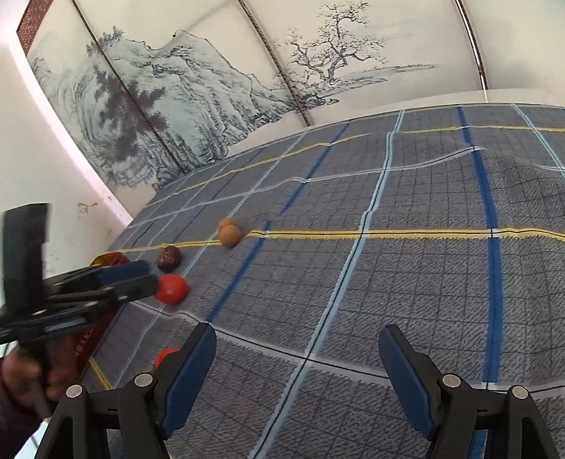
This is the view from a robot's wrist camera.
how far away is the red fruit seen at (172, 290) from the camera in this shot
0.251 metres.
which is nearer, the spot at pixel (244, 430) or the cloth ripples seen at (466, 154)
the spot at pixel (244, 430)
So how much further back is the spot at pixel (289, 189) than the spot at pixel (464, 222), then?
The gap is 0.175 metres.
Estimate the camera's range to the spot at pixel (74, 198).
That's 0.998 metres.
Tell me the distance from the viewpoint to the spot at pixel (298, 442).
That's 0.105 metres.
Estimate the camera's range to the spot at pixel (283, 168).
The spot at pixel (283, 168) sits about 0.419 metres away.
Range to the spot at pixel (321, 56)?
The depth is 0.563 metres.
